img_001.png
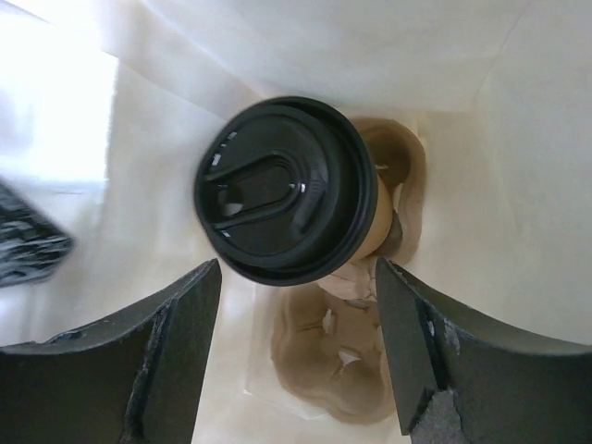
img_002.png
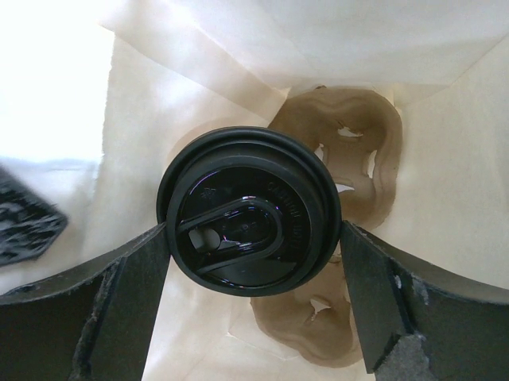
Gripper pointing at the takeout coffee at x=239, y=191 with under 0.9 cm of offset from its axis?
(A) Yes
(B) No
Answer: B
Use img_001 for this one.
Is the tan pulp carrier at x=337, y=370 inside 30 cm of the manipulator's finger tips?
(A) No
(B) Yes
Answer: B
